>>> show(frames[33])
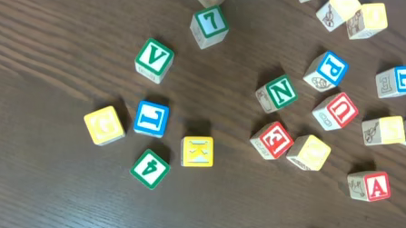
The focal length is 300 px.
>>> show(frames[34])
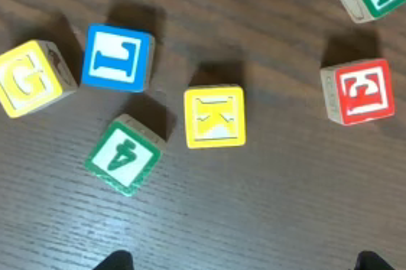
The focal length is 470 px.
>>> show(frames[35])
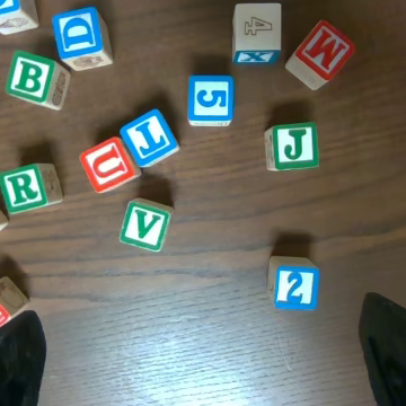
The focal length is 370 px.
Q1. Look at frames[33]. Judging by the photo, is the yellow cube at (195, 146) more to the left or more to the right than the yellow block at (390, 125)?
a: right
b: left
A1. b

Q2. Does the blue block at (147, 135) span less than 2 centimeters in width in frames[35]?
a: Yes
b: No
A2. b

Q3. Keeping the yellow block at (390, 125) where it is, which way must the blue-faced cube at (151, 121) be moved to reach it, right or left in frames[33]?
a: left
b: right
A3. b

